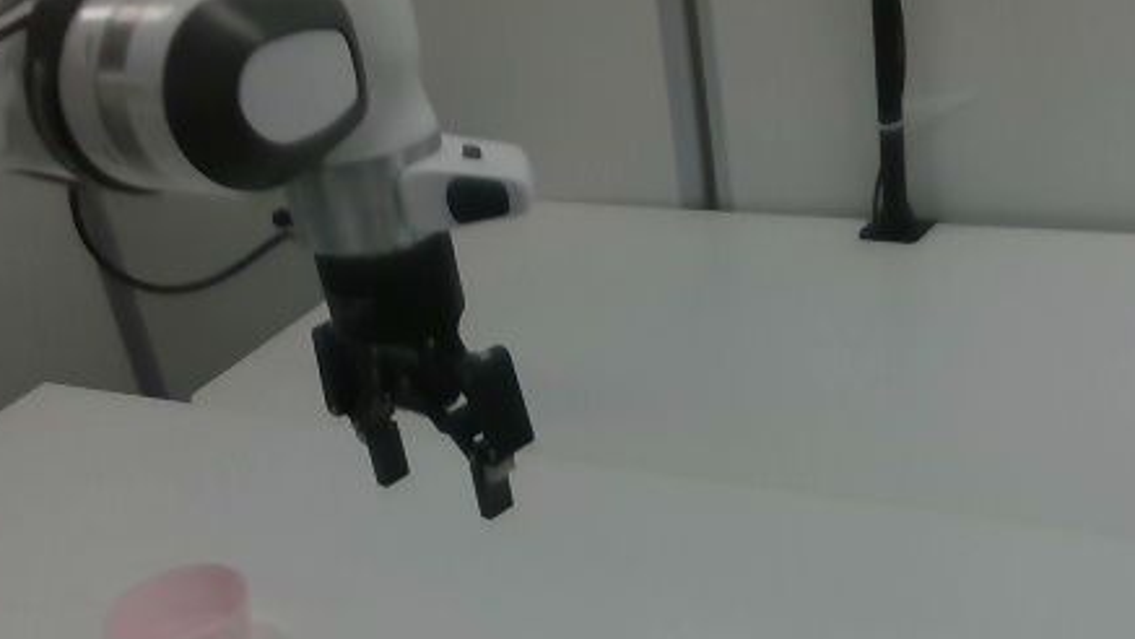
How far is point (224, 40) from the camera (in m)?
0.707
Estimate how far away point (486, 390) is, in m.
0.863
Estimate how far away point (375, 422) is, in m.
0.957
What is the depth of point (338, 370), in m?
0.944
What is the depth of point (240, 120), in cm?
71.6
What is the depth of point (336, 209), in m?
0.818
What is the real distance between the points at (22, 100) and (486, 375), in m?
0.265
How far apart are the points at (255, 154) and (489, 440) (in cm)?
21.2
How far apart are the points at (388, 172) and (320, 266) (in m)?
0.076
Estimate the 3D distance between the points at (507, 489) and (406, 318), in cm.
11.8
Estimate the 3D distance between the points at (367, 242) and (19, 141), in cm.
17.3
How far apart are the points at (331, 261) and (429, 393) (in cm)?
9.0
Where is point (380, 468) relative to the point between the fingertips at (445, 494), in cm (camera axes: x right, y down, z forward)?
-4.2, -1.6, 1.3
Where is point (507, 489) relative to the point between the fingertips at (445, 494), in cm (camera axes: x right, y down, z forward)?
4.2, -0.2, -3.9
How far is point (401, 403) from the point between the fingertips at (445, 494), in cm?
6.6
